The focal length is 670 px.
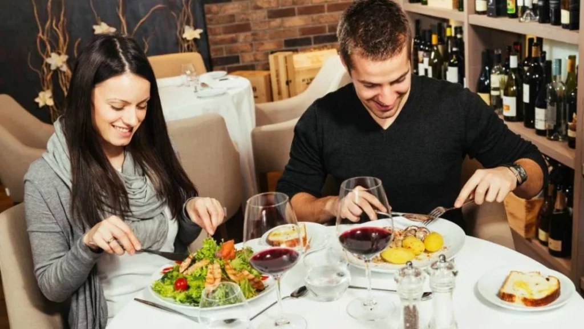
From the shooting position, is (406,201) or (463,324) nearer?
(463,324)

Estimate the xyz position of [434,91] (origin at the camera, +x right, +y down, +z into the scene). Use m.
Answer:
(0.39, -0.20, 1.84)

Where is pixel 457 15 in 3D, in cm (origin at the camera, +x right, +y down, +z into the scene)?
(76, -68, 308)

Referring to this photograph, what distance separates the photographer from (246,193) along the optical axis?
12.3 feet

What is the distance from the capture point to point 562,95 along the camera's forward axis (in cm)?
255

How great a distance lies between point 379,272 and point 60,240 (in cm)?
76

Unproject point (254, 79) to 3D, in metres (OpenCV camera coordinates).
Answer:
(-0.30, -0.67, 5.30)

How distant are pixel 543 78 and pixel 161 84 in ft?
8.22

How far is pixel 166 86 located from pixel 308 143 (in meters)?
2.52

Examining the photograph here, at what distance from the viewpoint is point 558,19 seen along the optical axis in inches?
91.5

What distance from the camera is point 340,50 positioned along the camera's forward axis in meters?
1.74

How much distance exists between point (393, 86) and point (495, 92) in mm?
1413

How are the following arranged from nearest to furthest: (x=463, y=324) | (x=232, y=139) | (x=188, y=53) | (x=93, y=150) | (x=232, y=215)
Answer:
(x=463, y=324) < (x=93, y=150) < (x=232, y=215) < (x=232, y=139) < (x=188, y=53)

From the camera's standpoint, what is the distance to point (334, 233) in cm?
154

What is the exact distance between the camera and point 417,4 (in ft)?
12.5

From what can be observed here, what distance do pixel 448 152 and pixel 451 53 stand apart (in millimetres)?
1780

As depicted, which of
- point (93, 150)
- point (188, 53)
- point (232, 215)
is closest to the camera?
point (93, 150)

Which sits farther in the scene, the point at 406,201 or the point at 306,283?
the point at 406,201

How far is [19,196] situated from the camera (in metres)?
3.72

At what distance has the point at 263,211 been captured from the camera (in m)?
1.15

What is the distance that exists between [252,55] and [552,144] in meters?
3.49

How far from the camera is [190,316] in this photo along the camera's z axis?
1287 millimetres

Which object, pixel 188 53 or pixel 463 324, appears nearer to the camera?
pixel 463 324
